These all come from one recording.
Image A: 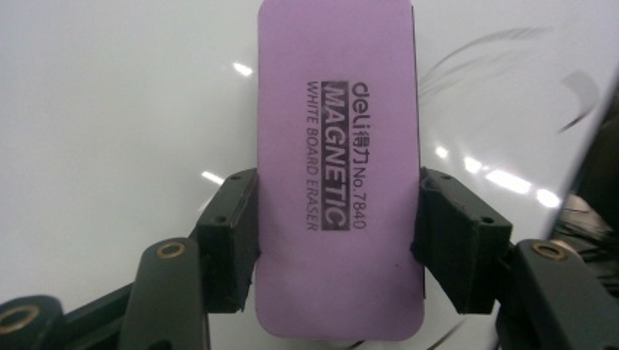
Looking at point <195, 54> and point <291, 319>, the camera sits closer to point <291, 319>.
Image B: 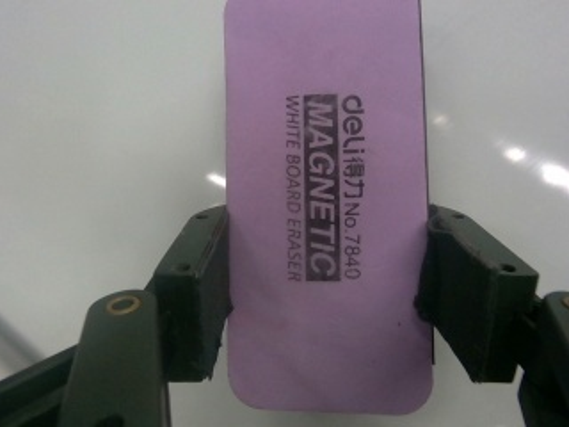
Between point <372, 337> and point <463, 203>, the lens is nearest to point <372, 337>.
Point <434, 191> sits 17.7 centimetres from the camera.
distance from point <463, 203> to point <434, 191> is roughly 1.4 centimetres
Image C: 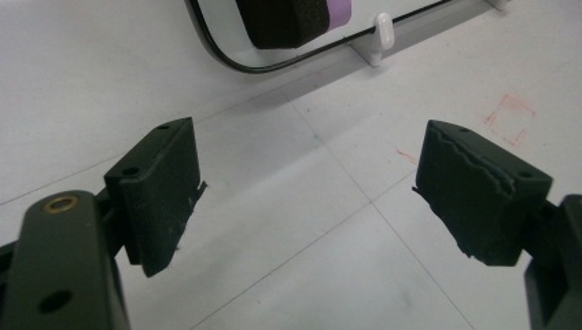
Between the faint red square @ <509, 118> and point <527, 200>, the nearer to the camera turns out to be point <527, 200>.
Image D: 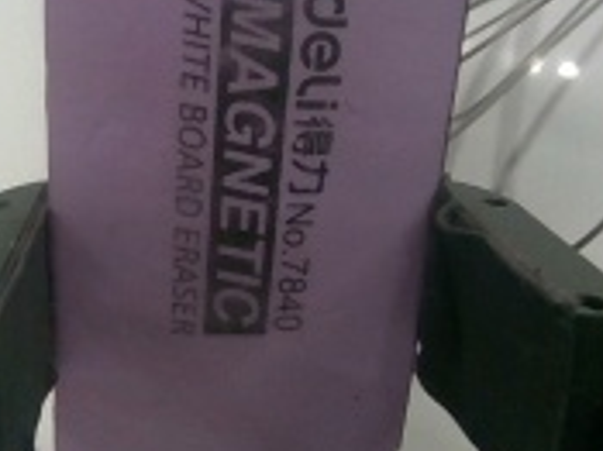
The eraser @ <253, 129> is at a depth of 8.7 centimetres.
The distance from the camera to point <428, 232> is 9.7 centimetres.
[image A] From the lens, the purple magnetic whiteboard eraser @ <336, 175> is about 10.3 centimetres away.
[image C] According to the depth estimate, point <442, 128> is 9.3 centimetres from the camera.
